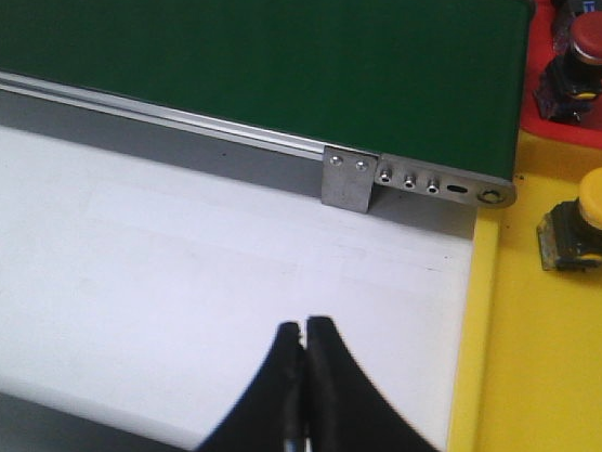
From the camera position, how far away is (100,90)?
1.107 feet

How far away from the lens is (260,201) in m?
0.38

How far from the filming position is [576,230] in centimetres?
31.5

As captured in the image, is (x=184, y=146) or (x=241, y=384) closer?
(x=241, y=384)

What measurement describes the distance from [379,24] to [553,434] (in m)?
0.27

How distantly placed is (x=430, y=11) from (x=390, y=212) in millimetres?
140

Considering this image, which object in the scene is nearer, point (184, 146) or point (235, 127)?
point (235, 127)

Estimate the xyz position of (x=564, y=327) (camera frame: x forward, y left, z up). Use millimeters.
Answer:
(334, -163, -63)

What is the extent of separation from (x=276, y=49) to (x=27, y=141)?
0.21 m

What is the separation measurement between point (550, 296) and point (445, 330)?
0.235 ft

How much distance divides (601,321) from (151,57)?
0.33 m

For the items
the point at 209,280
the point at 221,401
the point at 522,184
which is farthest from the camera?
the point at 522,184

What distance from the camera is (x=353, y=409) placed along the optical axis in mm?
78

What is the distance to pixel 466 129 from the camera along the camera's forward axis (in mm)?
320

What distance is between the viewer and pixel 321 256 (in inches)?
14.22

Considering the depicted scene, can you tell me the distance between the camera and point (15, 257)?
1.190 feet

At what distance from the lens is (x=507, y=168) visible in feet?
1.01

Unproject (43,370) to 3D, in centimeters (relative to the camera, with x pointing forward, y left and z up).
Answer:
(32.9, 15.6, -8.7)

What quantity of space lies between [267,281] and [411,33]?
0.626 feet

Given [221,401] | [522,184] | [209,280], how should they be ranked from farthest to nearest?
[522,184] → [209,280] → [221,401]

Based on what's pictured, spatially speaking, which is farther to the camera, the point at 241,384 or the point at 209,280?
the point at 209,280

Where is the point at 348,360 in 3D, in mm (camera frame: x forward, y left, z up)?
(93, -8, -23)

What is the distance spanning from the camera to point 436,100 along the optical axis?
330 mm
